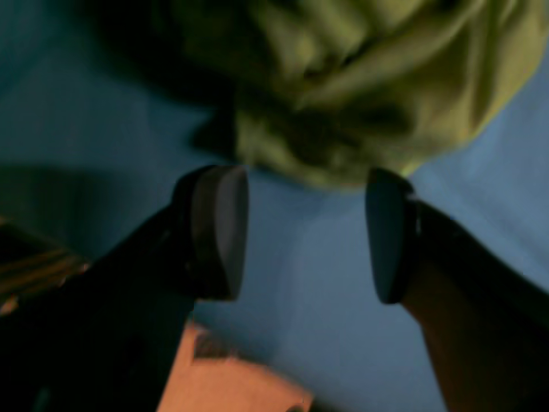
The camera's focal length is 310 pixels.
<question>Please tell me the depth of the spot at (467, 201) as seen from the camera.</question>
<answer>Somewhere near 0.210 metres.</answer>
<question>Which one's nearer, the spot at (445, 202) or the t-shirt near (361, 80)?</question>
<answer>The t-shirt near (361, 80), by the look of it.</answer>
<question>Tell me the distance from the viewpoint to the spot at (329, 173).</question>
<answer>Roughly 0.168 metres.</answer>
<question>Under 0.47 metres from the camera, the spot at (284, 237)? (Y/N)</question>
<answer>Y</answer>
